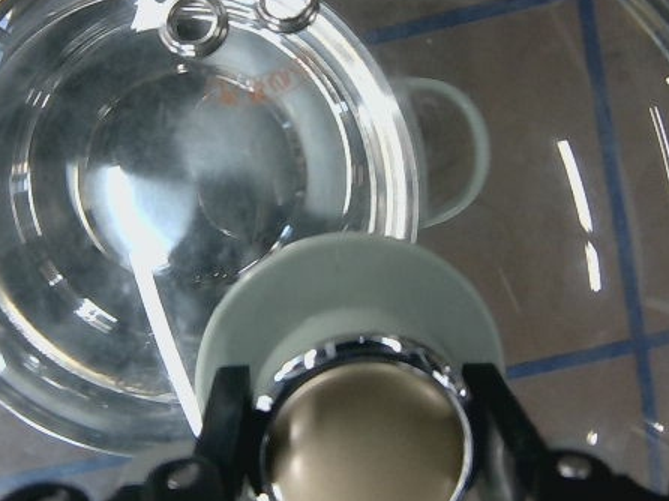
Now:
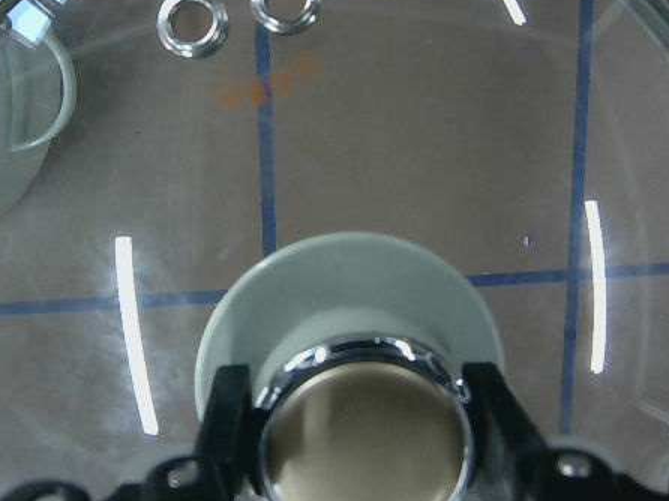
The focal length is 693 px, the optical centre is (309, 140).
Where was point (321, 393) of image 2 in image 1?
moved
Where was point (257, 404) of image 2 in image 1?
moved
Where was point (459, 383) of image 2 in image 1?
moved
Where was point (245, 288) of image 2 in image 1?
moved
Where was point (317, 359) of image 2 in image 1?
moved
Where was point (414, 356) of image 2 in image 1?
moved
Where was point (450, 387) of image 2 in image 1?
moved
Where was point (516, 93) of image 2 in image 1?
out of view
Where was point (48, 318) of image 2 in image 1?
hidden
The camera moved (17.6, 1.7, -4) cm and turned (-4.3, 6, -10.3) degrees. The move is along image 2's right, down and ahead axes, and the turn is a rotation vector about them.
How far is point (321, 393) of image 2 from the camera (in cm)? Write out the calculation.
Same point in image 1: it moved, so can't triangulate
Estimated depth ≈ 12.8 cm
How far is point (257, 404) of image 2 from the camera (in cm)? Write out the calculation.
Same point in image 1: it moved, so can't triangulate
Estimated depth ≈ 13.4 cm
